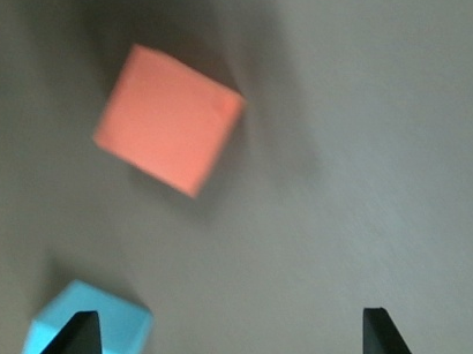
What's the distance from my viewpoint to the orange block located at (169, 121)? Around 24.7 centimetres
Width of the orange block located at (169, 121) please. Around 6.7 centimetres
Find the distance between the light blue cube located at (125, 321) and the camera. Around 30.3 centimetres
